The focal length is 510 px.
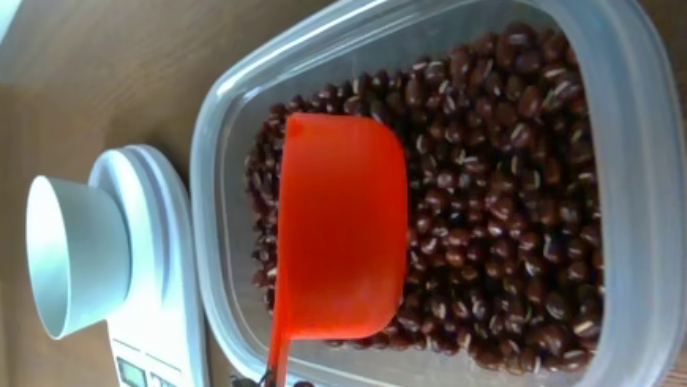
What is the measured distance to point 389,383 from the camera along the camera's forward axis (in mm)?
162

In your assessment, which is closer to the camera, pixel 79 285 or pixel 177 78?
pixel 79 285

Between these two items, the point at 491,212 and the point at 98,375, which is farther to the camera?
the point at 98,375

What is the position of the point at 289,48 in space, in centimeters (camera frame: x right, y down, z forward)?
(-1.7, -4.6, 16.3)

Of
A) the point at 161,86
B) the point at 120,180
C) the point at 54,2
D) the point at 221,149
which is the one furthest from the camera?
the point at 54,2

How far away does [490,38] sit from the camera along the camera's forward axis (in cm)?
14.3

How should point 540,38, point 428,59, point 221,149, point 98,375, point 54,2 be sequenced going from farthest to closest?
point 54,2 → point 98,375 → point 221,149 → point 428,59 → point 540,38

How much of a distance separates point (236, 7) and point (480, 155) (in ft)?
0.727

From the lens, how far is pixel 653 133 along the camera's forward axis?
0.310ft

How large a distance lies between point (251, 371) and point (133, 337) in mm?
258

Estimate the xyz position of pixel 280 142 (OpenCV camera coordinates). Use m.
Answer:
(-0.025, -0.020, 0.199)

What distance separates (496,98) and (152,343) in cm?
32.3

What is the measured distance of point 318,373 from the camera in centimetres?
17.6

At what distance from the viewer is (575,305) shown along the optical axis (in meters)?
0.135

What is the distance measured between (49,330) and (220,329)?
24.2 cm

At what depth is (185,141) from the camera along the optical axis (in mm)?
368

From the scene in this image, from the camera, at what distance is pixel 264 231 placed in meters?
0.209

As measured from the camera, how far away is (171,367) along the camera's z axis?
0.350m

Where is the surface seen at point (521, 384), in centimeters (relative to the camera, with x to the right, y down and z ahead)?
(4.7, 5.1, 14.0)

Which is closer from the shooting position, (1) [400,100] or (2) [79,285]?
(1) [400,100]

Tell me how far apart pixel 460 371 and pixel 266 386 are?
8.8cm

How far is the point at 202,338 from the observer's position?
34.3 centimetres

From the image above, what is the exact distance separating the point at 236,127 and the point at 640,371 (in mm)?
153
